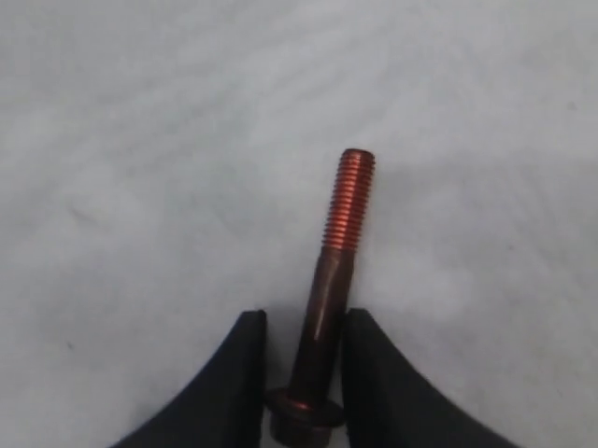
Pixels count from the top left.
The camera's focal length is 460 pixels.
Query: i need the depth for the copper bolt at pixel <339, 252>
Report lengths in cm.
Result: 11.2 centimeters, roughly.
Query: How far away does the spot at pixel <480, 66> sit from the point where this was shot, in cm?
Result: 13.1 centimeters or so.
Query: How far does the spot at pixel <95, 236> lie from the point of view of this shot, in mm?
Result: About 125 millimeters from the camera.
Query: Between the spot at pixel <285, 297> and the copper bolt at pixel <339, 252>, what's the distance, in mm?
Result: Around 25 millimeters.
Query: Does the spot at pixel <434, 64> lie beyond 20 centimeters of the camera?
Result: nope
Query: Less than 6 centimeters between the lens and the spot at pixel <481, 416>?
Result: nope
